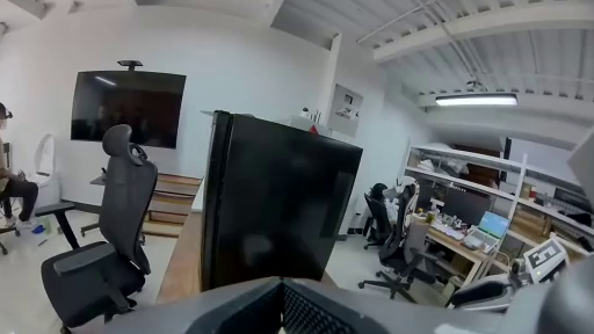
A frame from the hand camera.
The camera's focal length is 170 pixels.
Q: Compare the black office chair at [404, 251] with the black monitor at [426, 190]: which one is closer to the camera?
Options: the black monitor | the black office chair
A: the black office chair
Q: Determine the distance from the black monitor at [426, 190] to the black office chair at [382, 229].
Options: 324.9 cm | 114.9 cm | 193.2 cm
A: 114.9 cm
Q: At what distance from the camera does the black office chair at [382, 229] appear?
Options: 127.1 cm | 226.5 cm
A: 226.5 cm
